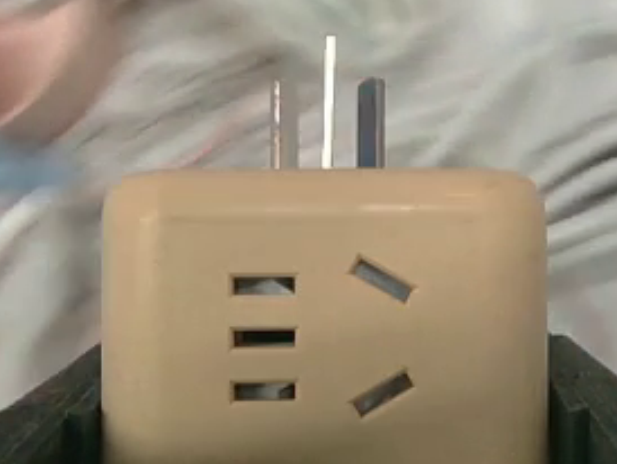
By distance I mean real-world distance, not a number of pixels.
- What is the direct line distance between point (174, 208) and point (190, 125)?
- 213 mm
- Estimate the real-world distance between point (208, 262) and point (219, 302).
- 5 mm
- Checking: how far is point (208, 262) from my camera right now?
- 106 mm
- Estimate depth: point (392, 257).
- 105 mm
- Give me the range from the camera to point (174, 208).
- 107 mm
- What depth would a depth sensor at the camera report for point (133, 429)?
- 105 mm
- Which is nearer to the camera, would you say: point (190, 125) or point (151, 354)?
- point (151, 354)
